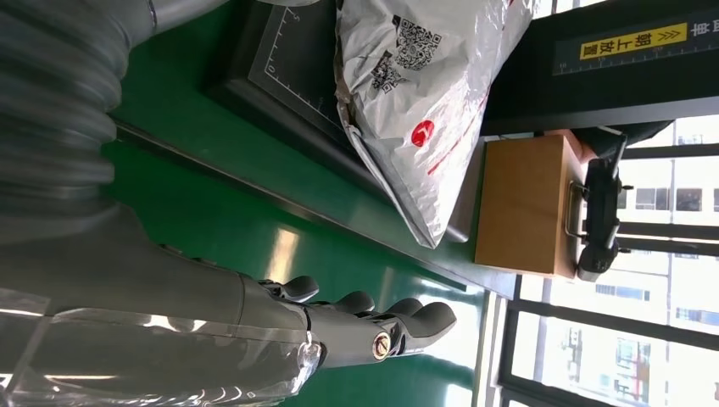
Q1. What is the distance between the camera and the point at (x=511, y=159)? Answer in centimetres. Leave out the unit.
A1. 57.8

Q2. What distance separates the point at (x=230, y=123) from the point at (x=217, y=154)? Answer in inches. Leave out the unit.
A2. 0.9

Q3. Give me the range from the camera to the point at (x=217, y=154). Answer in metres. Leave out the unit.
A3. 0.240

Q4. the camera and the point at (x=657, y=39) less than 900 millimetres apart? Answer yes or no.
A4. Yes.

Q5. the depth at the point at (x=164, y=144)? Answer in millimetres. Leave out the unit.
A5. 215

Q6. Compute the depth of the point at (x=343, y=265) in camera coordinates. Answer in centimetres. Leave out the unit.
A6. 40.3

